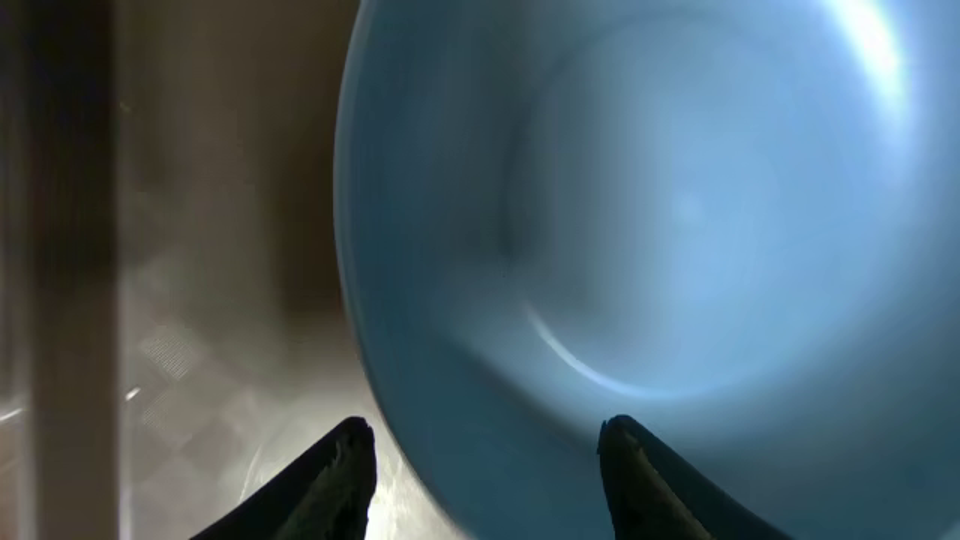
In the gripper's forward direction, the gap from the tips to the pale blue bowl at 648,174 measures 6.6cm.
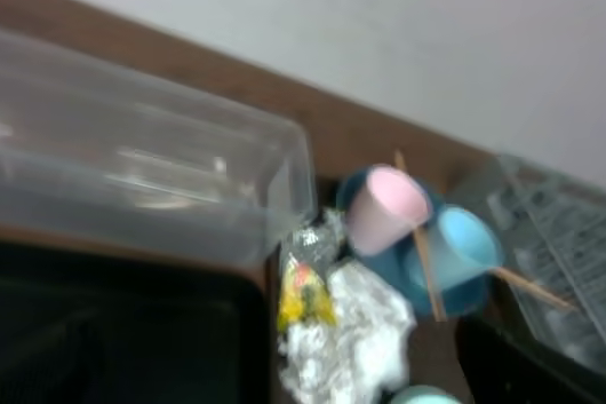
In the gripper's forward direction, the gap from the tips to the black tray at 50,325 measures 13.1cm.
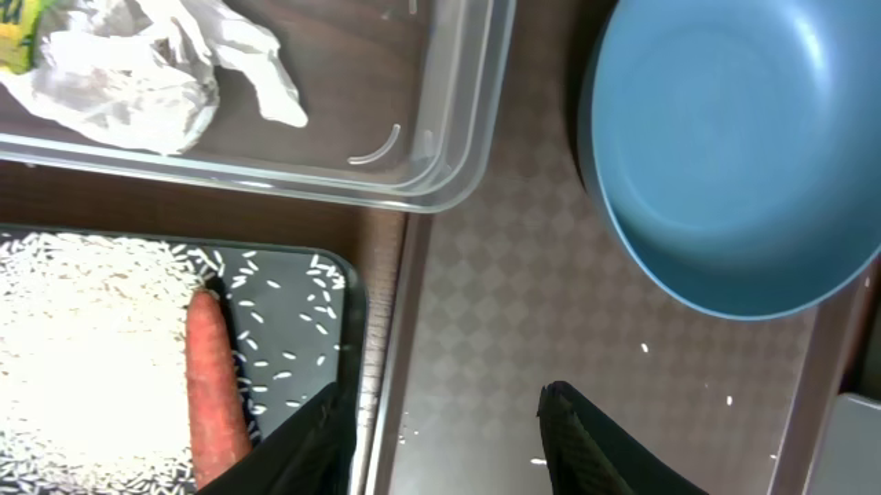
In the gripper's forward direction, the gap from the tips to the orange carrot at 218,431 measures 7.4cm.
